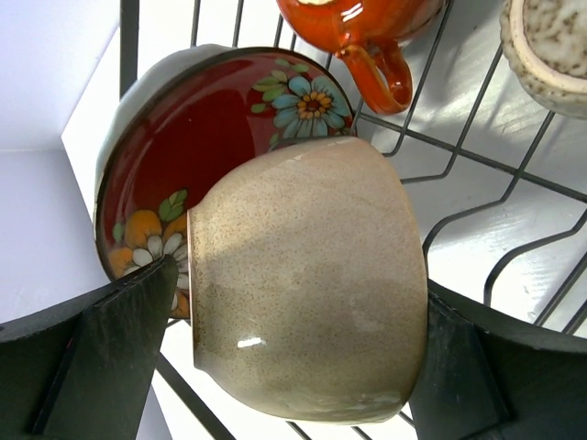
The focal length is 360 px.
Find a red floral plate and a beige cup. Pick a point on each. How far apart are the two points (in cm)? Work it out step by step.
Red floral plate: pixel (231, 104), depth ≈ 16.8 cm
Beige cup: pixel (308, 274), depth ≈ 9.6 cm
Gap across the image ≈ 7.7 cm
Depth gap = 16.8 − 9.6 = 7.2 cm
Straight-line distance = √(gap across the image² + depth gap²) = √(7.7² + 7.2²) = 10.5 cm
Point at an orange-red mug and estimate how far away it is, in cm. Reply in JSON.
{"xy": [361, 31], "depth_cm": 14.8}
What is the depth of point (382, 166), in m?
0.105
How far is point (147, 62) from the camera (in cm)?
37.8
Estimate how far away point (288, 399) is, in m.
0.099
